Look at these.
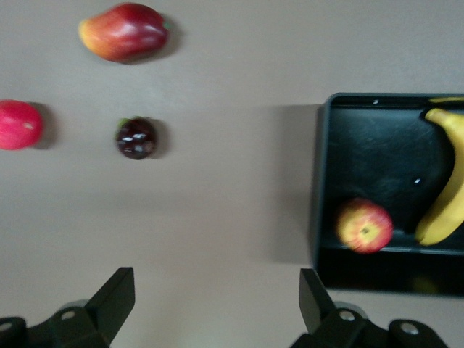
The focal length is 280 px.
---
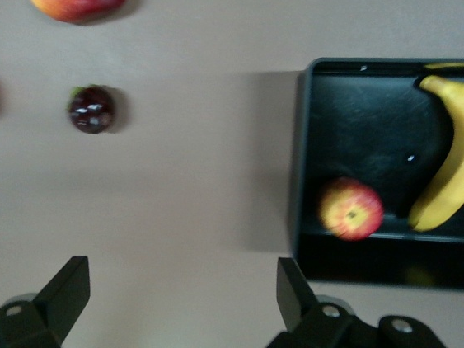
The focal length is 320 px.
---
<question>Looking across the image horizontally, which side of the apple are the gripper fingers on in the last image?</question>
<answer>left</answer>
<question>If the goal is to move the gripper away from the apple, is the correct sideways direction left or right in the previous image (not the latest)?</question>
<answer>left</answer>
